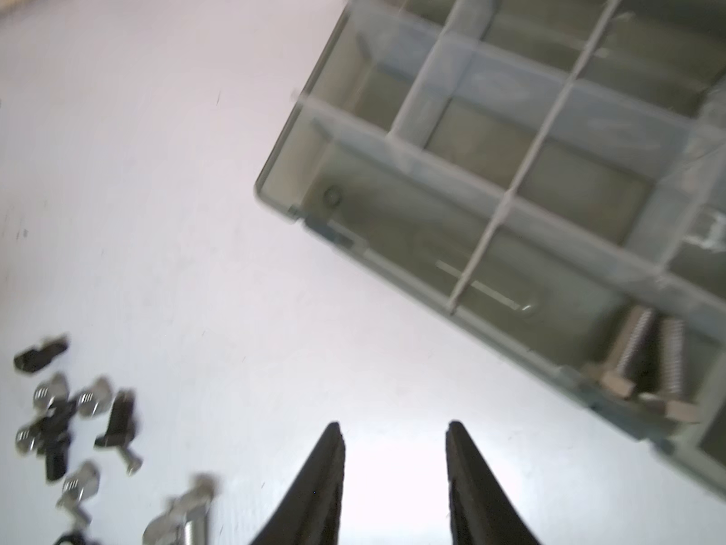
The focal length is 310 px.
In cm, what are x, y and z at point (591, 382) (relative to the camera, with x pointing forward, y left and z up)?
(15.2, -12.2, -5.5)

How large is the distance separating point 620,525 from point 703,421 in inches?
2.87

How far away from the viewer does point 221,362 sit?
266 mm

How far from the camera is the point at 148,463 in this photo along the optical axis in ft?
0.928

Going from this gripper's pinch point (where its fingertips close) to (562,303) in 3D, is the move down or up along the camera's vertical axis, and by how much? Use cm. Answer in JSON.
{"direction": "up", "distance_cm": 3.0}

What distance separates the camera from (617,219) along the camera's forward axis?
17.1 centimetres

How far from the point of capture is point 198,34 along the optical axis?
0.307 metres

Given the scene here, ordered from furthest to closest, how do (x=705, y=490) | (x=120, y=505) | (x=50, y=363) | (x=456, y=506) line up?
(x=50, y=363) > (x=120, y=505) > (x=705, y=490) > (x=456, y=506)

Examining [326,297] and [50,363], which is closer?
[326,297]

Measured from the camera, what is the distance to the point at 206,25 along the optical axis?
305 millimetres

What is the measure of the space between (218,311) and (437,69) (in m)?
0.237

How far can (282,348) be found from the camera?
0.248 metres

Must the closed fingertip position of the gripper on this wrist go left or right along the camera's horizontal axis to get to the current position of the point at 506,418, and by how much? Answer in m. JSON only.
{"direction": "right", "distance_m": 0.083}

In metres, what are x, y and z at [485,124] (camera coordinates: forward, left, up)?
(0.203, -0.086, 0.097)

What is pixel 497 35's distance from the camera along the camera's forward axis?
204 millimetres

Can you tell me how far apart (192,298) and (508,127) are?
0.284 m

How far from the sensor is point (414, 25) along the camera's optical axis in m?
0.170

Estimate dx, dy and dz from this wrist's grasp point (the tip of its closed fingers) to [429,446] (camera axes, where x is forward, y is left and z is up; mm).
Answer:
(109, -36, -61)

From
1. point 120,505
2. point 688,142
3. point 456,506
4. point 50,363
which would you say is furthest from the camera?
point 50,363

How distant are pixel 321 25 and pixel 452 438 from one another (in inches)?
11.95

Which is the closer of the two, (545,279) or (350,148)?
(545,279)

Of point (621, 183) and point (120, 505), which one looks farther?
point (120, 505)

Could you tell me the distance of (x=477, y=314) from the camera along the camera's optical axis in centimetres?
19.6

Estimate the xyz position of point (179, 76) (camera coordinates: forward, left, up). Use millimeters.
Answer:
(310, 174, 177)

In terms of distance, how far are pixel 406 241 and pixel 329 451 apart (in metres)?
0.157

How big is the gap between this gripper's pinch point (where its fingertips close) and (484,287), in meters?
0.131

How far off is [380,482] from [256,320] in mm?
145
